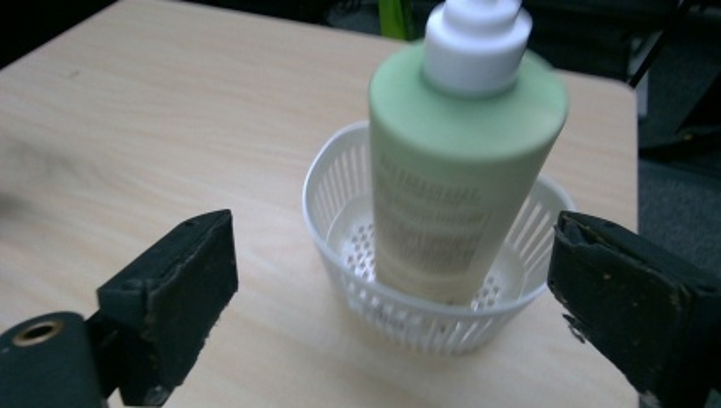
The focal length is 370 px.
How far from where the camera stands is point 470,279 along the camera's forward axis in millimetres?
218

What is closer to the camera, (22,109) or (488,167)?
(488,167)

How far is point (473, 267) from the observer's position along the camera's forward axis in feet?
0.67

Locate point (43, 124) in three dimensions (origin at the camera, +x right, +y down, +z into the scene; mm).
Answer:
(-383, -95, 444)

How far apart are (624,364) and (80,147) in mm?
513

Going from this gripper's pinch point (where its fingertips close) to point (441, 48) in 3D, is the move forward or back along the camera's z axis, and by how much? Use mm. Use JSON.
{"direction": "forward", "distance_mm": 24}

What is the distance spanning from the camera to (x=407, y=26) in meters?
1.40

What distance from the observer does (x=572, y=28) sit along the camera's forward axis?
164.9 centimetres

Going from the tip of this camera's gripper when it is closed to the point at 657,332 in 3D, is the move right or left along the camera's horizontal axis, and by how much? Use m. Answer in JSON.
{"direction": "right", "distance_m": 0.042}

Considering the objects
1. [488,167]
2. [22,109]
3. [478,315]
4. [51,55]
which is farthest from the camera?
[51,55]

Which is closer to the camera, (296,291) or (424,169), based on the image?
(424,169)

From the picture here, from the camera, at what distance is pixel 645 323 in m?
0.07

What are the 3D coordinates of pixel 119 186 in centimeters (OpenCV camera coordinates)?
(-24.6, -1.8, 37.7)

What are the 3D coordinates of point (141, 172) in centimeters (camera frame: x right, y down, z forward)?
(-23.0, -3.3, 38.8)

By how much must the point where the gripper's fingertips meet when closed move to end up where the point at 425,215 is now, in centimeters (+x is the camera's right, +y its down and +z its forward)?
(2.1, -0.1, 5.3)

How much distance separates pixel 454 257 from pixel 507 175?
0.199ft

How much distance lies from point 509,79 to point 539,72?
0.02 metres

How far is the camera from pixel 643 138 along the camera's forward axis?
4.093ft

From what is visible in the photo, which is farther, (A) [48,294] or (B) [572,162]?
(B) [572,162]

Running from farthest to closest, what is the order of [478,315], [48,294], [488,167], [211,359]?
[48,294] > [211,359] > [478,315] > [488,167]

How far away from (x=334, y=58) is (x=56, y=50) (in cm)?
42.4

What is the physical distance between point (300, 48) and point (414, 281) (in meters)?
0.41

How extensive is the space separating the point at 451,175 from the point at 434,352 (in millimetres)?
165

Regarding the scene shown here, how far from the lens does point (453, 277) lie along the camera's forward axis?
209mm

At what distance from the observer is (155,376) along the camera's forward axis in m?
0.06

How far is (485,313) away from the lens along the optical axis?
0.18 metres

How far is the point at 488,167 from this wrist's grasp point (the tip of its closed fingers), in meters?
0.05
